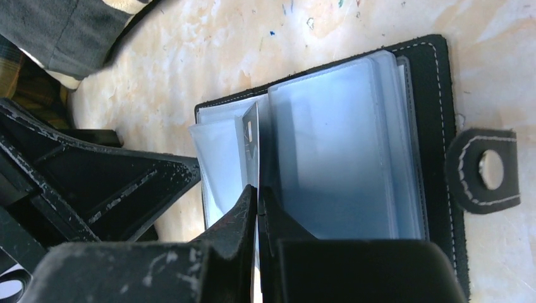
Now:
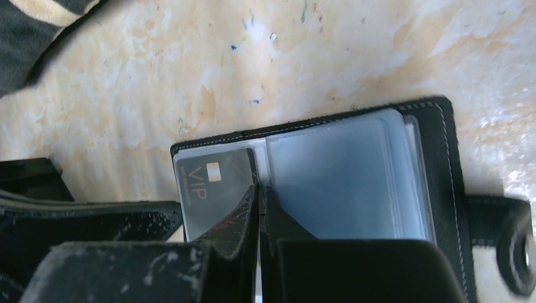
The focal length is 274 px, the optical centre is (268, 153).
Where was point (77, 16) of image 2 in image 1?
[143, 4]
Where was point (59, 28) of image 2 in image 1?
[130, 16]
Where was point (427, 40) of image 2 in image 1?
[475, 23]
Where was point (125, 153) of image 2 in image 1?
[172, 130]
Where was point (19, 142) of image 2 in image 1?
[96, 115]
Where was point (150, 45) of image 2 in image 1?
[201, 31]
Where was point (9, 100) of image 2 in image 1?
[92, 78]
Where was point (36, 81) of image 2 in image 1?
[112, 62]
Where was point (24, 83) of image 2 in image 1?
[102, 64]
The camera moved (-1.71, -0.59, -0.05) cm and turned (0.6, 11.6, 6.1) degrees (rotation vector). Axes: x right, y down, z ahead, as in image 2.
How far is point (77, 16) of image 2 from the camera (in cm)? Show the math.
Same point in image 1: (143, 4)
Lens distortion: small
Corrected for the turn = (143, 4) rotated by (-0.6, -11.6, -6.1) degrees = (51, 7)
Disparity in x = 51 - 77 = -26 px
Pixels from centre = 51 - 268 = -217 px
Depth = (focal length × move right - pixels from centre × move ahead) / disparity = (274 × (-1.71) - (-217) × (-0.05)) / (-26) = (-468.54 - 10.85) / (-26) = -479.39 / (-26) = 18.4 cm
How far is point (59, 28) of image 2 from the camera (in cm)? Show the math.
Same point in image 1: (130, 16)
Lens distortion: small
Corrected for the turn = (130, 16) rotated by (-0.6, -11.6, -6.1) degrees = (36, 21)
Disparity in x = 36 - 59 = -23 px
Pixels from centre = 36 - 268 = -232 px
Depth = (focal length × move right - pixels from centre × move ahead) / disparity = (274 × (-1.71) - (-232) × (-0.05)) / (-23) = (-468.54 - 11.6) / (-23) = -480.14 / (-23) = 20.9 cm
